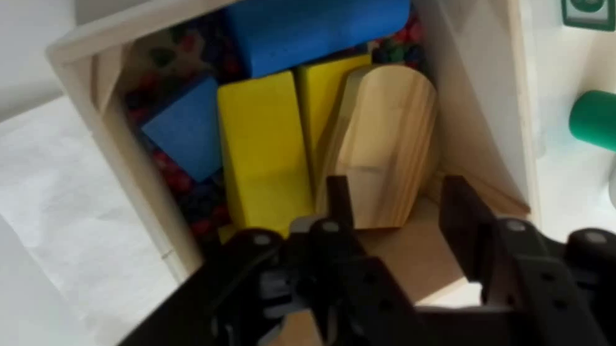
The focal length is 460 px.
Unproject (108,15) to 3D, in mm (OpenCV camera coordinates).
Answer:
(-70, -56, 161)

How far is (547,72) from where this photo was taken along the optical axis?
0.767 feet

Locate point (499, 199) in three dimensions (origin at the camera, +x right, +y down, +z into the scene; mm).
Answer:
(80, 11, 191)

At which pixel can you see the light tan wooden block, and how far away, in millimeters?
(391, 135), 187 millimeters

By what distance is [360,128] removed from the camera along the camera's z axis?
0.576 feet

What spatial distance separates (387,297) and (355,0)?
0.344 feet

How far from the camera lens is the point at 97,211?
185 millimetres

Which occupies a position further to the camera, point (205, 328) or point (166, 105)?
point (166, 105)

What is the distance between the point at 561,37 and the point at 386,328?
0.210 m

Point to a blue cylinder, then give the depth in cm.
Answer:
[321, 12], 15.3 cm

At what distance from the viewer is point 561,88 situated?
0.241m

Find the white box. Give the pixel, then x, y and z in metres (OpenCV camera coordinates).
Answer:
(486, 73), at (0.065, -0.036, 0.166)

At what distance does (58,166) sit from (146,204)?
0.238 ft

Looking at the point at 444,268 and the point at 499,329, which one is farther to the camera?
the point at 444,268

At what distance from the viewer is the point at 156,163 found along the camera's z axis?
17.8 centimetres

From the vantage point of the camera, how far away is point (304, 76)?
0.545ft

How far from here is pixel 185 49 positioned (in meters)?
0.172

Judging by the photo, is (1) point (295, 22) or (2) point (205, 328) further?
(1) point (295, 22)

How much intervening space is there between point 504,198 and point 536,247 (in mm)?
77

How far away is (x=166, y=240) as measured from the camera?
0.422 ft
